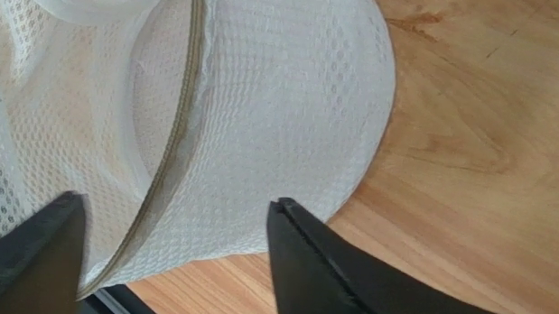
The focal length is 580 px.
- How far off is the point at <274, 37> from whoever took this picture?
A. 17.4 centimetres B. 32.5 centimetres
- A.
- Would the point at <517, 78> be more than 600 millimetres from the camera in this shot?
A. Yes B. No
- B.
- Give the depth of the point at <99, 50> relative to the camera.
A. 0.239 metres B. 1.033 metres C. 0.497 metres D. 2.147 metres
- A.
